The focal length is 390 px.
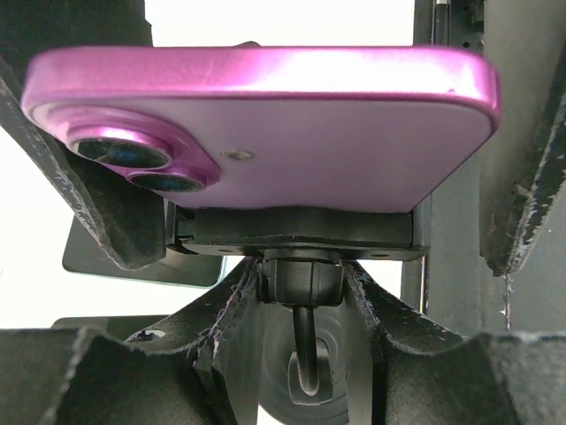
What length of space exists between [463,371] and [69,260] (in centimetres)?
37.3

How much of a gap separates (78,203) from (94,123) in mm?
34

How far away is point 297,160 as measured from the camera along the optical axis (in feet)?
0.229

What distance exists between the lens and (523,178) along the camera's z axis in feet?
0.203

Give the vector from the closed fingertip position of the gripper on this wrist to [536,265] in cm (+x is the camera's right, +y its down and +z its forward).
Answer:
(18.9, 2.1, 13.5)

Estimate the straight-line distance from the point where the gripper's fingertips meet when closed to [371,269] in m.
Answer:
0.169

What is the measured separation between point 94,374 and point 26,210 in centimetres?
40.1

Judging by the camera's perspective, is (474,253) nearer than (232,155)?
No

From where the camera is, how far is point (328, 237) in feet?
0.327

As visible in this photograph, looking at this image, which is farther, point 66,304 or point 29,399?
point 66,304

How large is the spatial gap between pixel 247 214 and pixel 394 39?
0.322 metres

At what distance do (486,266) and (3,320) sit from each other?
1.337 ft

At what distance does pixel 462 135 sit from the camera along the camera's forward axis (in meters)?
0.055

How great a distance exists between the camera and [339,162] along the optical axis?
69mm

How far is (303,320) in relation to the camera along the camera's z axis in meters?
0.113

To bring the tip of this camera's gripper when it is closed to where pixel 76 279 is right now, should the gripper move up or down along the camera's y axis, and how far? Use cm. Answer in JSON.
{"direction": "down", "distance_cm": 3.8}

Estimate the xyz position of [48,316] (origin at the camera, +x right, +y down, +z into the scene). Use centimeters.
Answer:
(-20.0, 8.9, 33.7)

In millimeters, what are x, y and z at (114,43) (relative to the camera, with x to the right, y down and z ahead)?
(-39, -39, 91)

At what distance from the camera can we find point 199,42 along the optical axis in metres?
0.390

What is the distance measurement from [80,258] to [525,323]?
367mm

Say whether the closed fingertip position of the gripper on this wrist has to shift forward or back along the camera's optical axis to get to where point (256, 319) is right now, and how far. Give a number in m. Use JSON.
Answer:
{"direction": "back", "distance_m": 0.064}

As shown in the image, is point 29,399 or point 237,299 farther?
point 237,299

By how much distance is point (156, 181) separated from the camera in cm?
7.9

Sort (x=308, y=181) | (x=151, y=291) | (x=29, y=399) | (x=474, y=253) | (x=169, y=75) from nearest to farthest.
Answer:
(x=29, y=399)
(x=169, y=75)
(x=308, y=181)
(x=474, y=253)
(x=151, y=291)

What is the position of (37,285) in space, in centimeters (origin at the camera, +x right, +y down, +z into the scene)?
(-21.4, 6.4, 34.7)

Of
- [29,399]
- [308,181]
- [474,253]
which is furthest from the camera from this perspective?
[474,253]

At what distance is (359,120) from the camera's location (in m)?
0.054
